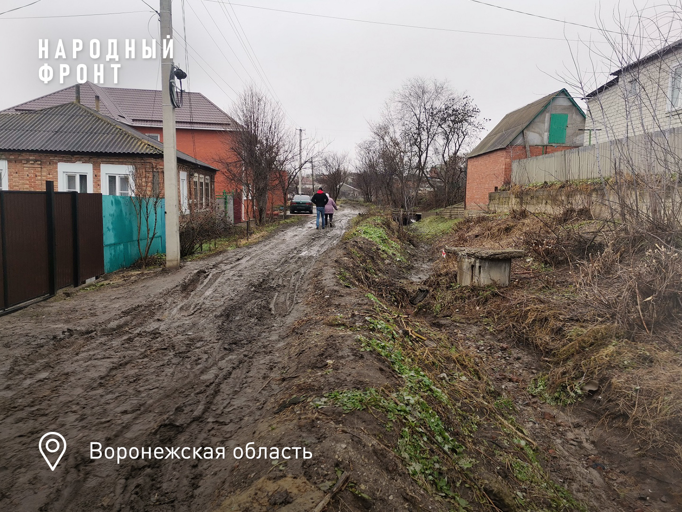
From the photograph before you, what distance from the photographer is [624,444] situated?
433 centimetres

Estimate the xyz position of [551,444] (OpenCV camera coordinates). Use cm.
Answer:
(207, 186, 447)

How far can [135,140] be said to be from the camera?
18.3 metres

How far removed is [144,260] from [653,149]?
1083 centimetres

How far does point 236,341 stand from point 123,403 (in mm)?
2037

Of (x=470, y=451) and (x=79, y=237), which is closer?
(x=470, y=451)

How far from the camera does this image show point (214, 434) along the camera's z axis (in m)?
3.55

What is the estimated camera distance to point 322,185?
2675 inches

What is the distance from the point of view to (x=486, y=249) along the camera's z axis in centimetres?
921

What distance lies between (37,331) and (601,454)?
6.74 m

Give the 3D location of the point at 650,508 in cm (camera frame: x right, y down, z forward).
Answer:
(243, 198, 357)

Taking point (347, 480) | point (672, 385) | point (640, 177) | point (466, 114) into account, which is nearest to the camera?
point (347, 480)

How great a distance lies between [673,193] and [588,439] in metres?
3.97

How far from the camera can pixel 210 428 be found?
3639 millimetres

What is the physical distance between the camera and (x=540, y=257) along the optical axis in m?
9.87

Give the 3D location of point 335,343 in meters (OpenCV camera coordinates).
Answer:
(-0.07, 0.97, 5.03)

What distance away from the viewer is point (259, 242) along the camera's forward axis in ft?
53.2

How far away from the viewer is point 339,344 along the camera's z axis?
499cm

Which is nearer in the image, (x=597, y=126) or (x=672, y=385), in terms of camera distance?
(x=672, y=385)

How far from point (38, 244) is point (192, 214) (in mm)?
5996

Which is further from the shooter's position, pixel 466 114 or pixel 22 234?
pixel 466 114

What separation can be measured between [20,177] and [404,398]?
19.3 m

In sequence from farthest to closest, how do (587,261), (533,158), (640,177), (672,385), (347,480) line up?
(533,158), (587,261), (640,177), (672,385), (347,480)
